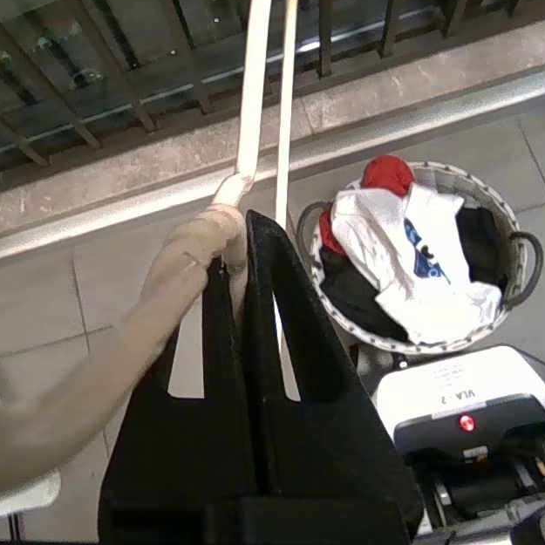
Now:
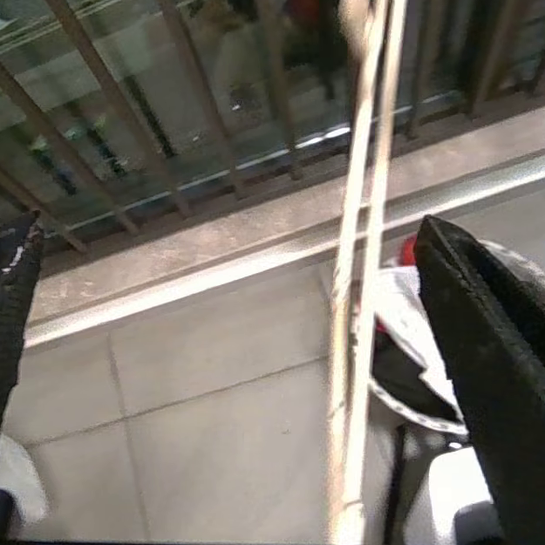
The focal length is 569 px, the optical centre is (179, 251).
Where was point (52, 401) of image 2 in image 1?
[15, 316]
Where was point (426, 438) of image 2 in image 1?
[377, 357]
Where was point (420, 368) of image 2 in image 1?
[375, 290]
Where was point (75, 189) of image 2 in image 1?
[33, 100]
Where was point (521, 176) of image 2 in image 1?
[493, 101]
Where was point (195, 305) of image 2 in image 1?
[159, 223]
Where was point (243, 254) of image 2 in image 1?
[208, 172]
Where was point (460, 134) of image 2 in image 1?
[435, 54]
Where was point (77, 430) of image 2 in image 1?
[39, 344]
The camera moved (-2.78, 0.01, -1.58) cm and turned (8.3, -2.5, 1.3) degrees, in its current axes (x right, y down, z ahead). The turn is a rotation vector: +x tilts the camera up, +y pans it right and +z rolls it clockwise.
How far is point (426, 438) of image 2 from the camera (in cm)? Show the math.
Same point in image 1: (377, 357)
Lens distortion: small
Corrected for the turn = (377, 357) rotated by (-8.3, 2.5, -1.3) degrees = (417, 443)
Shift in x = 417 - 426 = -9 px, too small to triangulate
Depth by eye ≈ 121.9 cm
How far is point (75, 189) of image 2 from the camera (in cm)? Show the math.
Same point in image 1: (33, 100)
Lens distortion: small
Corrected for the turn = (33, 100) rotated by (-8.3, 2.5, -1.3) degrees = (60, 190)
Shift in x = 60 - 75 = -15 px
Pixels from centre = 60 - 179 = -119 px
Depth = (focal length · move right - pixels from centre · move ahead) / shift = (569 · (-2.78) - (-119) · (-1.58)) / (-15) = (-1581.82 - 188.02) / (-15) = -1769.84 / (-15) = 118.0 cm
